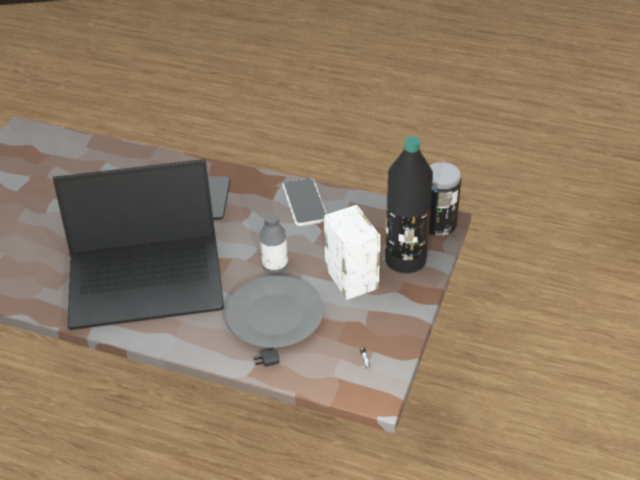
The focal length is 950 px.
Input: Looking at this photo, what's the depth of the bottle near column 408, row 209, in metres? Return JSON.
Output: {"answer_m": 1.87}
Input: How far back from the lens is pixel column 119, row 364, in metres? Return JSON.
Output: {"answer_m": 2.94}
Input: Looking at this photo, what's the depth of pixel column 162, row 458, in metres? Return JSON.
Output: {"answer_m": 2.69}
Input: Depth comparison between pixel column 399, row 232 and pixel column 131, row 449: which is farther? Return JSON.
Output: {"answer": "pixel column 131, row 449"}
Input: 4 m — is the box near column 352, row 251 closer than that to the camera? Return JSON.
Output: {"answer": true}
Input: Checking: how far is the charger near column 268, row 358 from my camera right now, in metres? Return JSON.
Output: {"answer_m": 1.80}
